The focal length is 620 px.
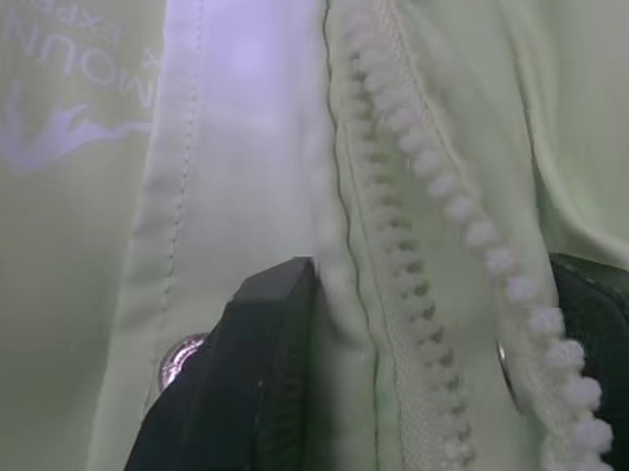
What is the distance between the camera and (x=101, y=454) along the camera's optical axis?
93 millimetres

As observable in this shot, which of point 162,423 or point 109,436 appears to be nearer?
point 162,423

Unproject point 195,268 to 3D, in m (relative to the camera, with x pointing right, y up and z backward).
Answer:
(-0.020, -0.005, -0.104)

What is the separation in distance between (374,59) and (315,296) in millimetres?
40

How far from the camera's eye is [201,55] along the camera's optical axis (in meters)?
0.122

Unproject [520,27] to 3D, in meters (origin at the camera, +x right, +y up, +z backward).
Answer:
(0.041, 0.041, -0.118)

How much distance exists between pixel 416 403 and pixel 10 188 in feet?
0.237

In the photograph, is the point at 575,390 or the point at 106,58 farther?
the point at 106,58

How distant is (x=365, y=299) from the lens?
9.4 centimetres

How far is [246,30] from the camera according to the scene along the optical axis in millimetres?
122

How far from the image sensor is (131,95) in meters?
0.118

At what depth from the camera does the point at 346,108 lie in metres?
0.101

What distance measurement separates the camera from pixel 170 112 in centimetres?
11.5

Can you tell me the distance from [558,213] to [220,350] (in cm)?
5.9

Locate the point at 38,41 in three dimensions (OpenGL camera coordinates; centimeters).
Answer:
(-5.1, 3.6, -11.6)

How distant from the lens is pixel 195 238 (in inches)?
4.17

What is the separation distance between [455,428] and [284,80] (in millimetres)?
68

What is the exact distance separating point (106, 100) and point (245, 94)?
0.025 meters

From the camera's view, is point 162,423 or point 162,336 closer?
point 162,423

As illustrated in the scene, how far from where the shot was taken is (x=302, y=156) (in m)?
0.107
